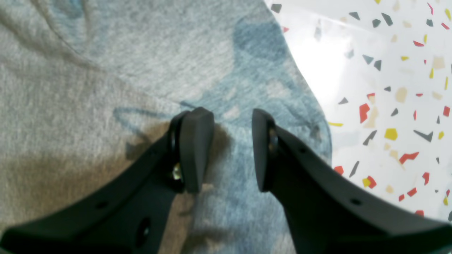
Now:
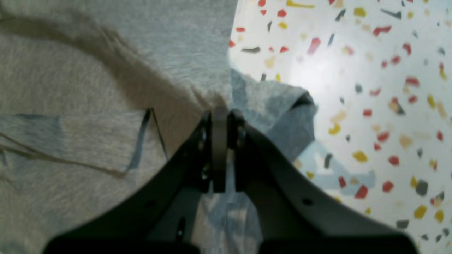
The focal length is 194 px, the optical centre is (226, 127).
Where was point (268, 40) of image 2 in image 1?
hidden
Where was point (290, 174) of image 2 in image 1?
on the gripper
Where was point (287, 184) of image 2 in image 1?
on the gripper
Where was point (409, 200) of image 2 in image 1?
out of view
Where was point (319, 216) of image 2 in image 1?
on the gripper
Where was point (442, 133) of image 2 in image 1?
out of view
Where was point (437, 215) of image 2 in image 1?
out of view
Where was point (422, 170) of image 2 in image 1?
out of view
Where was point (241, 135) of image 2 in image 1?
on the gripper
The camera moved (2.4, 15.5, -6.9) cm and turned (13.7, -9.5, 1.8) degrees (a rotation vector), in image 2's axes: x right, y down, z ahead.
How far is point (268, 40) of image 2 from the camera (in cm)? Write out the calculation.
In image 1: hidden, so can't triangulate
Estimated depth ~ 20.8 cm
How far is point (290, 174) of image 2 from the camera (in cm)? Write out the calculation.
In image 1: it moves with the camera, so can't triangulate
Estimated depth ~ 6.8 cm
